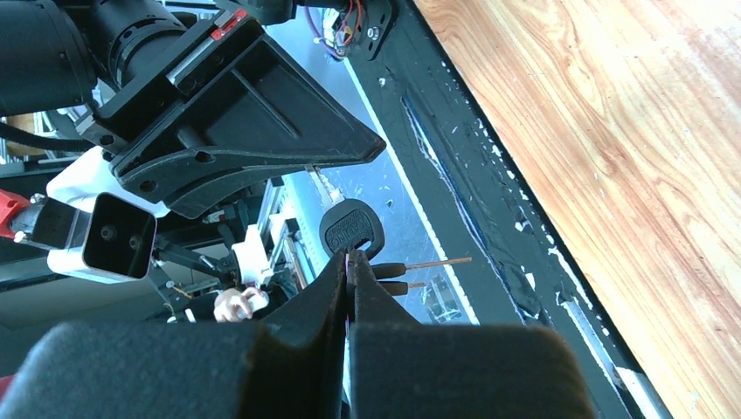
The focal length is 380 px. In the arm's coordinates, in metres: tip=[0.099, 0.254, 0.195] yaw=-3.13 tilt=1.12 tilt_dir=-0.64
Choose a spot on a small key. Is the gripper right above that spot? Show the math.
Small key: pixel (350, 229)
Where the gripper would land: (602, 196)
Offset right in the image ≈ -0.004 m
Offset up in the image ≈ 0.010 m (measured parallel to the ground, though from here the point appears below the landing spot)
Image right, in the arm's axes = (cos(yaw), sin(yaw)) = (cos(-3.13), sin(-3.13)) = (-1.000, -0.012)
Image up, in the arm's axes = (-sin(yaw), cos(yaw)) = (0.012, -1.000)
Move = offset right * image right + offset up * image up = -0.004 * (-1.000, -0.012) + 0.010 * (0.012, -1.000) = (0.004, -0.010) m
Target = tip + move = (0.099, 0.254) + (0.004, -0.010) = (0.103, 0.244) m
Distance to move = sqrt(0.004^2 + (-0.010)^2) = 0.011 m
Lined up (within 0.02 m)? 0.011 < 0.02, so yes
